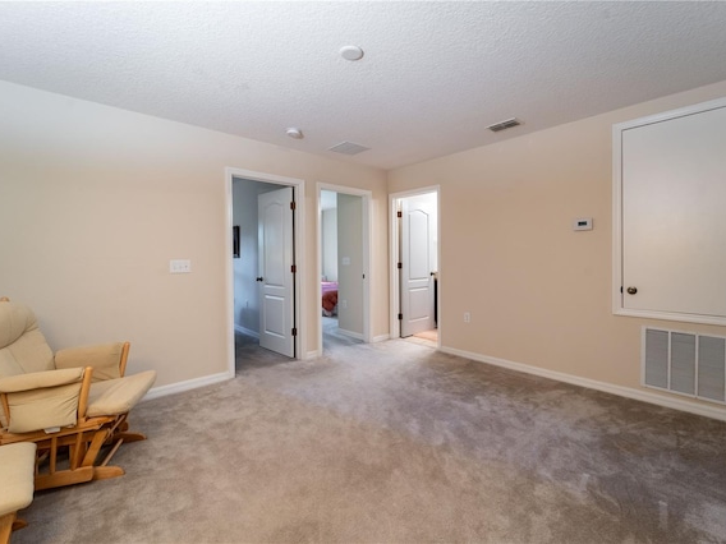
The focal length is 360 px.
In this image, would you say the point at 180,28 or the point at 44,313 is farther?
the point at 44,313

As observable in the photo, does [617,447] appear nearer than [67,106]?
Yes

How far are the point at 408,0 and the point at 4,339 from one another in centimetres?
295

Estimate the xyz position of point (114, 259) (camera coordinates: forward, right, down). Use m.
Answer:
(3.04, -2.07, -0.10)

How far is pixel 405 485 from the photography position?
6.34 ft

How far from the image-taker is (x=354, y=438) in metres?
2.44

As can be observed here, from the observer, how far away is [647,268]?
2.91 metres

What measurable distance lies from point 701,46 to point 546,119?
3.82 feet

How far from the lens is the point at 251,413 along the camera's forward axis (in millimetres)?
2876

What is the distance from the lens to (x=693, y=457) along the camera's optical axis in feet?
7.01

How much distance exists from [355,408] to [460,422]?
0.84 meters

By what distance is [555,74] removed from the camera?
244 centimetres

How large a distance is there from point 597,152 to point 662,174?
535mm

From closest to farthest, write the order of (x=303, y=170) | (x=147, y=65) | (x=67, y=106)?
(x=147, y=65) < (x=67, y=106) < (x=303, y=170)

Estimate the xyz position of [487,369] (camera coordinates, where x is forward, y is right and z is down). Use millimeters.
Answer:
(3846, 1359, 1062)

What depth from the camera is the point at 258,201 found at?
193 inches

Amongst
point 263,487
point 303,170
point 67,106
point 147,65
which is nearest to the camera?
point 263,487

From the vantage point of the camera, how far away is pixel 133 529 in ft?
5.48

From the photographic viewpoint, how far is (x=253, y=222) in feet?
17.5

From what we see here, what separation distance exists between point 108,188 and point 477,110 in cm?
315

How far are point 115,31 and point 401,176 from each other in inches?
138

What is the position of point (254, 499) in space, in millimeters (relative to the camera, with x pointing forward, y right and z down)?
(1855, -553, 1175)

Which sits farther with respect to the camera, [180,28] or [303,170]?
[303,170]
